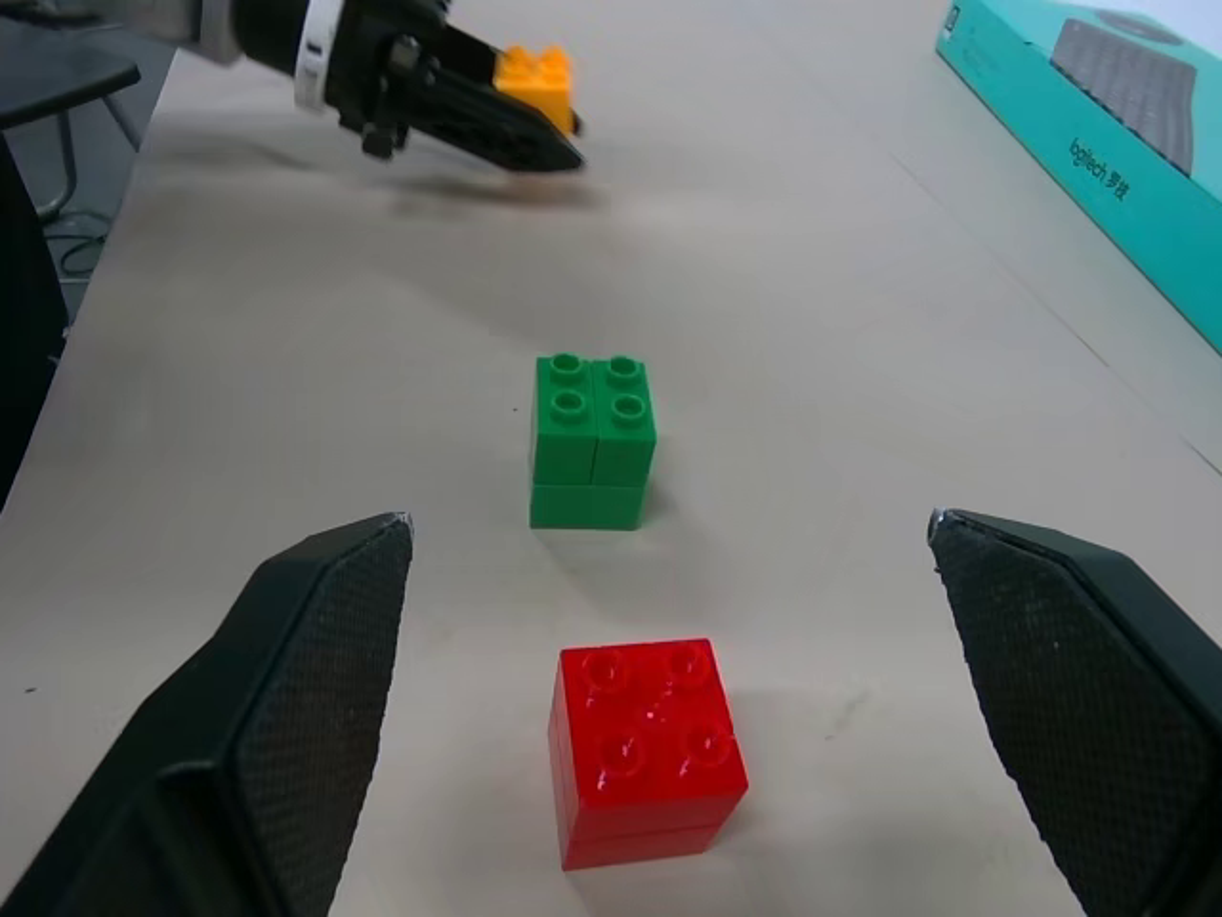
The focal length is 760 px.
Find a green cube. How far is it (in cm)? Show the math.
Position in the image: (621, 383)
Edge pixels: (622, 486), (625, 358)
Size in the image = sqrt((625 - 622)^2 + (486 - 358)^2) = 128 px
Physical size: about 3.5 cm
Distance = focal length * physical size / size in the image = 760 * 3.5 / 128 = 20.8 cm
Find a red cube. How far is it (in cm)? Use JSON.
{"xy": [646, 759], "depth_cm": 13.3}
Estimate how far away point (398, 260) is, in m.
0.281
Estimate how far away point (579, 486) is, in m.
0.200
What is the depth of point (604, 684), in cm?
14.0
